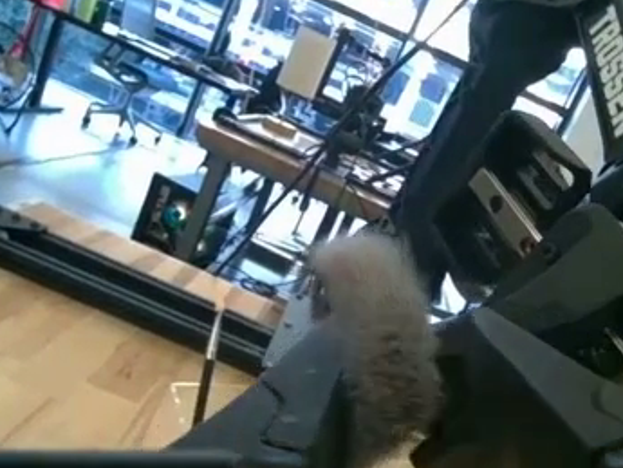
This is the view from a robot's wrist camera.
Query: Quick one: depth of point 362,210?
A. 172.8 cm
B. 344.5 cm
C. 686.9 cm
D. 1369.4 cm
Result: A
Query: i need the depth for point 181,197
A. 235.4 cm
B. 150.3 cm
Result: A
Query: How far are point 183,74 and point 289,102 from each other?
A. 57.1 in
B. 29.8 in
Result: A
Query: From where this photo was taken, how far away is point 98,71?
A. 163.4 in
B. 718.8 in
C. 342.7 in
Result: A
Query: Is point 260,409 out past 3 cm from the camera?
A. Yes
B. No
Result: A
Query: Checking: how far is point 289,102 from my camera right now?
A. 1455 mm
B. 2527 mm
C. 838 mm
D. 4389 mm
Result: B
